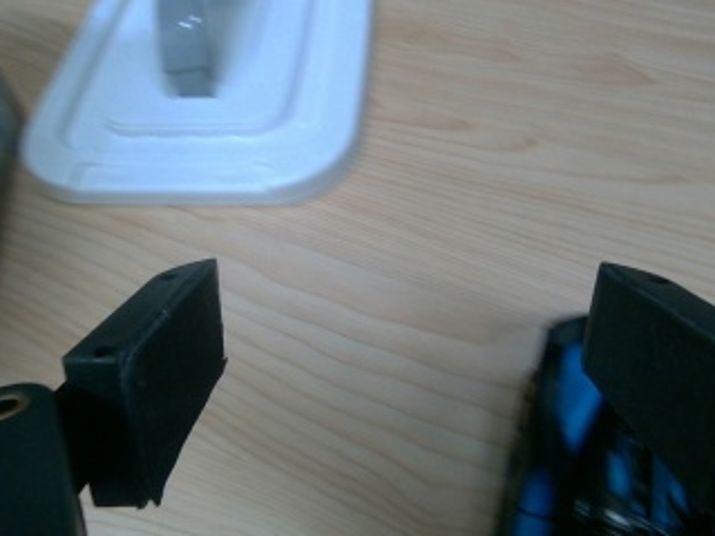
[request] Depth of the lid at (206,115) from the viewer?
[reply] about 9.5 inches
[request] Depth of the point at (273,447) from the viewer?
[reply] about 6.7 inches
[request] Depth of the point at (561,215) from the viewer?
[reply] about 8.3 inches
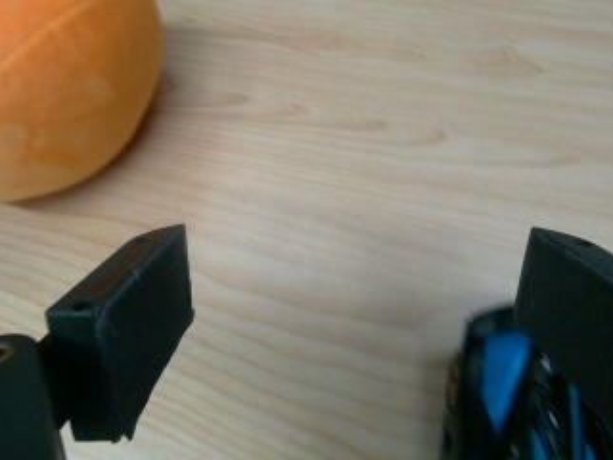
[request] Depth of the orange plush toy at (22,87) from the viewer?
[reply] about 6.5 inches
[request] Depth of the point at (487,133) from the viewer?
[reply] about 8.8 inches
[request] Depth of the point at (261,430) from the viewer?
[reply] about 6.5 inches
